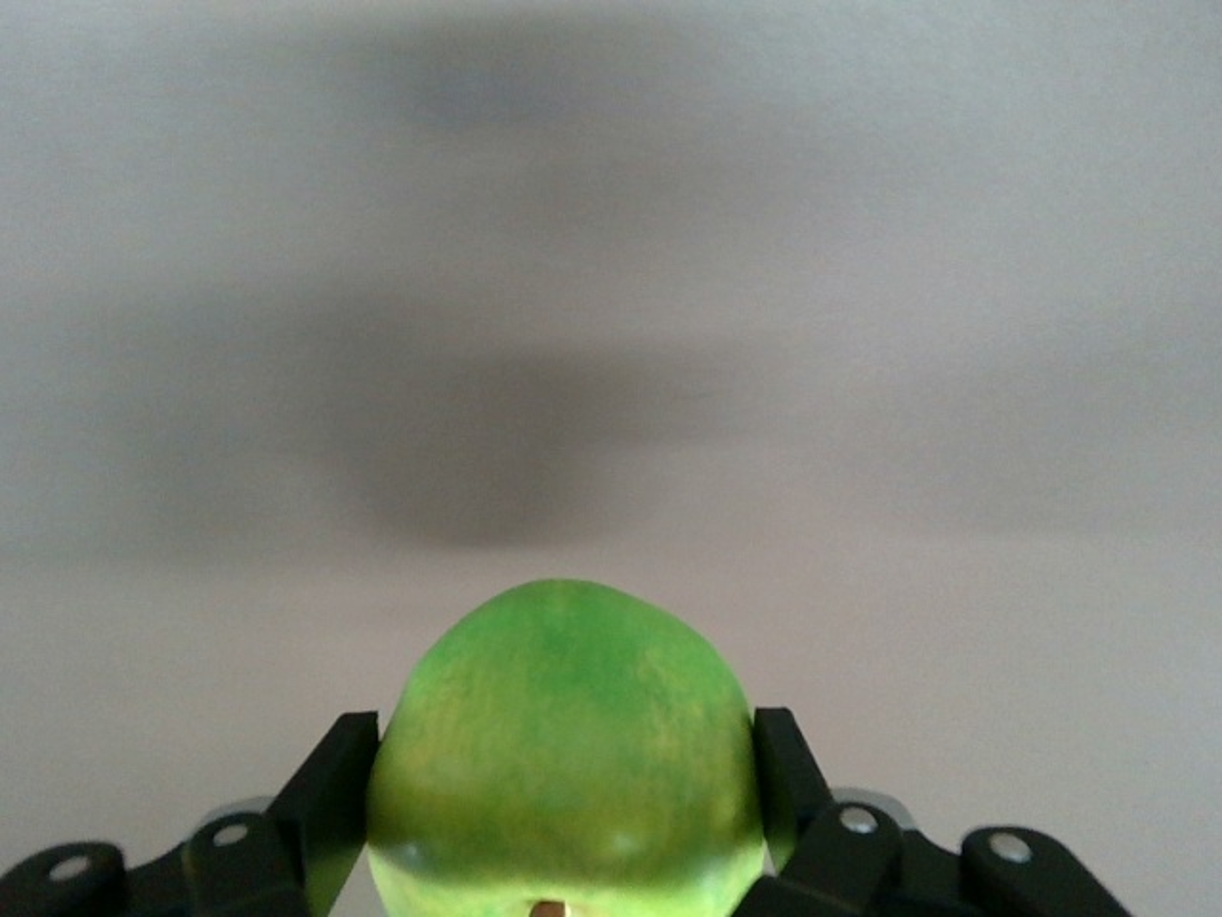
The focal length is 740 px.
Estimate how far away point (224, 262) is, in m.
0.273
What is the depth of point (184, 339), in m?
0.291
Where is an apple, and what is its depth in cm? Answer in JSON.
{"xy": [566, 763], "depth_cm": 12.6}
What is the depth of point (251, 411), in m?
0.308
